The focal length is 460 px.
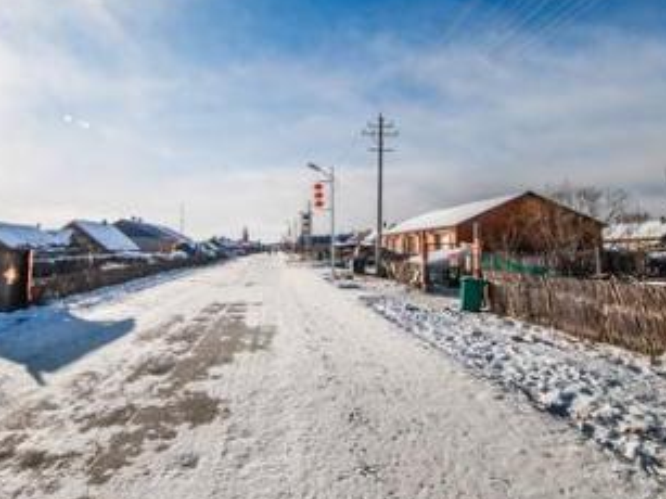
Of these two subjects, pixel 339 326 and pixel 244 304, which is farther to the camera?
pixel 244 304

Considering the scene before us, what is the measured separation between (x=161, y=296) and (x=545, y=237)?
29423 millimetres

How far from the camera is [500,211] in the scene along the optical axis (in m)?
37.9

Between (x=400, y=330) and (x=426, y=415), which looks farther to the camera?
(x=400, y=330)

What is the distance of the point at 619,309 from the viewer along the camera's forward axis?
34.9 feet

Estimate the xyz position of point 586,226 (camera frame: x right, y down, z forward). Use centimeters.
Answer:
(1946, -204, 3846)

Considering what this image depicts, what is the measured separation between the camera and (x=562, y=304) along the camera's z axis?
12.4 m

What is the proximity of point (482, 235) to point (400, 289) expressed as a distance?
17.1m

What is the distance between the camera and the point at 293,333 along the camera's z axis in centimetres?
1120

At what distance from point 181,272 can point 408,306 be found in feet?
93.4

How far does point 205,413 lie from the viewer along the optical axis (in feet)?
18.8

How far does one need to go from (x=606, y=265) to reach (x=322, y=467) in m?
28.1

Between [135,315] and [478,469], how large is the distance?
1184 cm

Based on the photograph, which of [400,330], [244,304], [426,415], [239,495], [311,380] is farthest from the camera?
[244,304]

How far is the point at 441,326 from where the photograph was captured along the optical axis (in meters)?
12.8

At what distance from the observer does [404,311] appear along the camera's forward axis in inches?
619

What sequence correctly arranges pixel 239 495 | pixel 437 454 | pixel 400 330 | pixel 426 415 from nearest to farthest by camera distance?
1. pixel 239 495
2. pixel 437 454
3. pixel 426 415
4. pixel 400 330

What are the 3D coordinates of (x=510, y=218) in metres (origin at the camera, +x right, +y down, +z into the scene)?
(13.75, -2.72, 38.32)

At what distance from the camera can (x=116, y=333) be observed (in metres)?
11.0

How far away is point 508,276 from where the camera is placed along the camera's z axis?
14779mm

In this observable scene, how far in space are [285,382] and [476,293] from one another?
33.5 ft

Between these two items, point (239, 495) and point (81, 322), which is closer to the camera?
point (239, 495)

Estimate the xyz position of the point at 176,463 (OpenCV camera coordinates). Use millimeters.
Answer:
(-1488, 1958, 4399)
